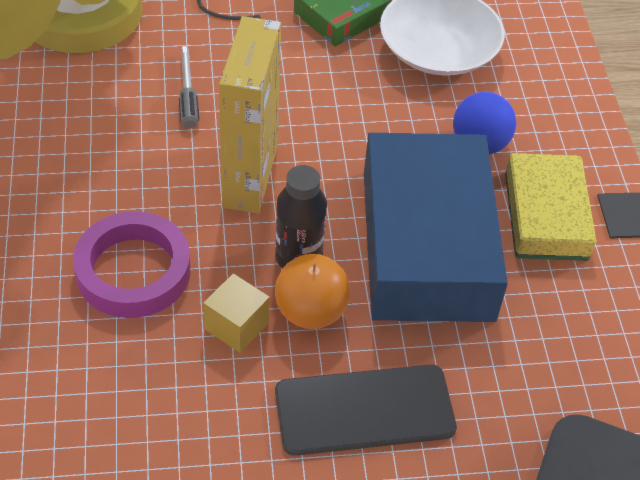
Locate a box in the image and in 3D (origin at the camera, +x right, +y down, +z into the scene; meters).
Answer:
[432, 228], at (0.103, -0.011, 1.070)

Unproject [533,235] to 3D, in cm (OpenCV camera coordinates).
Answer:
(20.3, -0.4, 111.1)

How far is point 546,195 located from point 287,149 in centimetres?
26.8

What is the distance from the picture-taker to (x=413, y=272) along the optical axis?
103.8 cm

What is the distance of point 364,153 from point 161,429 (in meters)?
0.375

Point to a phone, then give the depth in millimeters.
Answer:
[364, 409], 1010 millimeters

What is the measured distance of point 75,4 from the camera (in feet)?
4.126

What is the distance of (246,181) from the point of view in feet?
3.660

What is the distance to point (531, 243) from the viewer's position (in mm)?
1113

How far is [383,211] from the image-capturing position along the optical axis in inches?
42.53

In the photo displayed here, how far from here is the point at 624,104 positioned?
2174mm

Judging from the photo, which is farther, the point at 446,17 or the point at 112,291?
the point at 446,17

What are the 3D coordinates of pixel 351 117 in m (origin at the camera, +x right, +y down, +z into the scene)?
(0.033, -0.130, 1.240)

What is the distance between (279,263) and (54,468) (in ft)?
0.932

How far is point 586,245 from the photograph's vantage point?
1.114 metres

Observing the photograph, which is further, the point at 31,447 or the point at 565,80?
the point at 565,80

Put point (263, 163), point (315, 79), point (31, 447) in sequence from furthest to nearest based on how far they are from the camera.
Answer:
point (315, 79), point (263, 163), point (31, 447)

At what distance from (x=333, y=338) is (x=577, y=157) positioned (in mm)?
322

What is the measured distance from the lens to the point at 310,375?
1.038m
